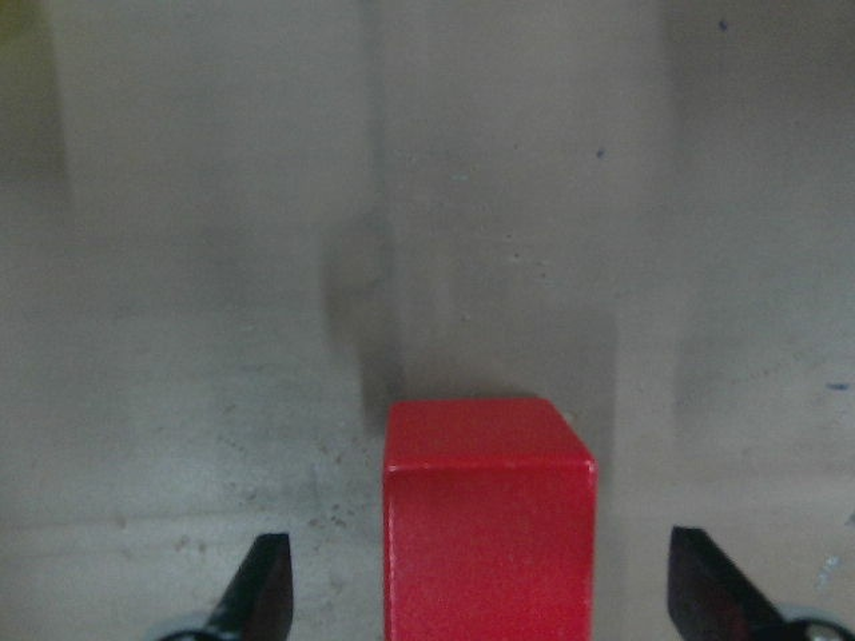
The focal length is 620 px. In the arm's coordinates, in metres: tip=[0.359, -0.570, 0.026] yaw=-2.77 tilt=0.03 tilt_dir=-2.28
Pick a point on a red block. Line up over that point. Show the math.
Red block: at (490, 480)
Where the gripper would land: (475, 544)
Error right in the image ~ 0.002 m
Error up in the image ~ 0.024 m
Image right, in the arm's axes = (cos(yaw), sin(yaw)) = (cos(-2.77), sin(-2.77)) = (-0.932, -0.363)
Image up, in the arm's axes = (-sin(yaw), cos(yaw)) = (0.363, -0.932)
Move = error right * image right + error up * image up = 0.002 * (-0.932, -0.363) + 0.024 * (0.363, -0.932) = (0.007, -0.023) m
Goal = tip + move = (0.359, -0.570) + (0.007, -0.023) = (0.366, -0.593) m
Distance to move = sqrt(0.007**2 + (-0.023)**2) = 0.024 m
Already lined up (within 0.02 m)? 0.024 >= 0.02, so no
